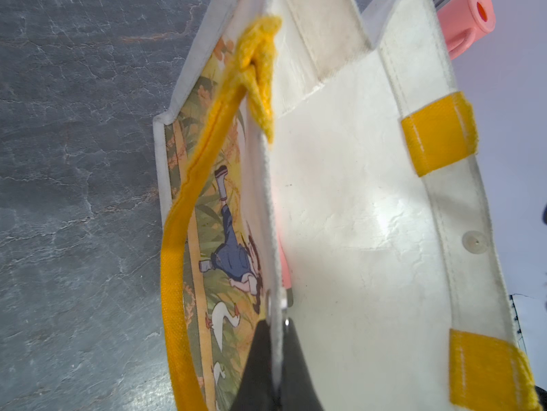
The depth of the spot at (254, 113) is 3.0 inches.
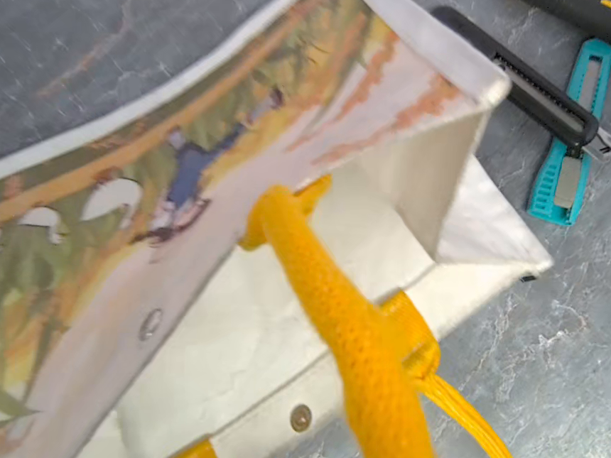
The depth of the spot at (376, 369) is 3.1 inches.
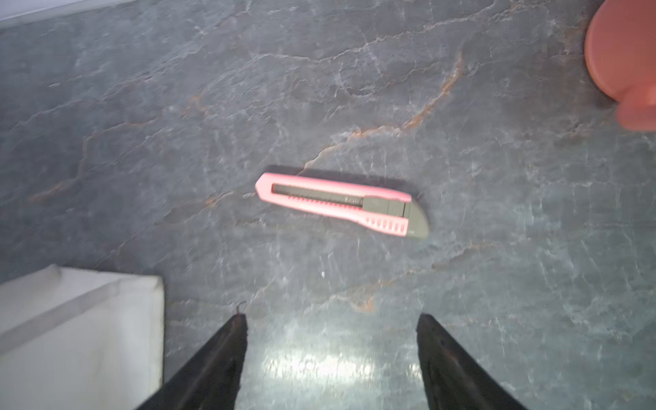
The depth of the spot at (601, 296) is 7.2 inches.
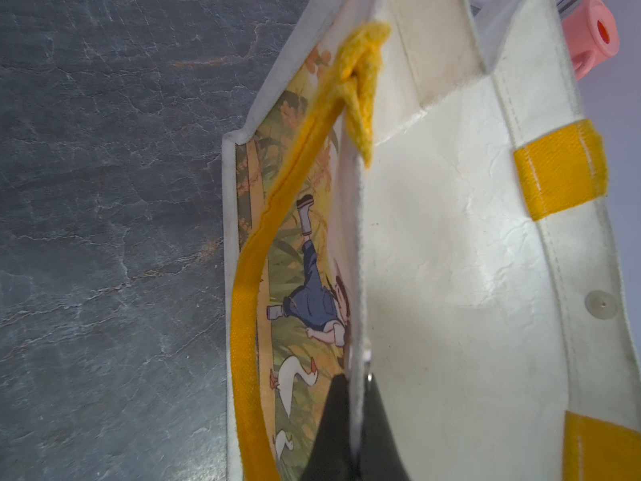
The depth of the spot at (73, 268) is 8.9 inches.
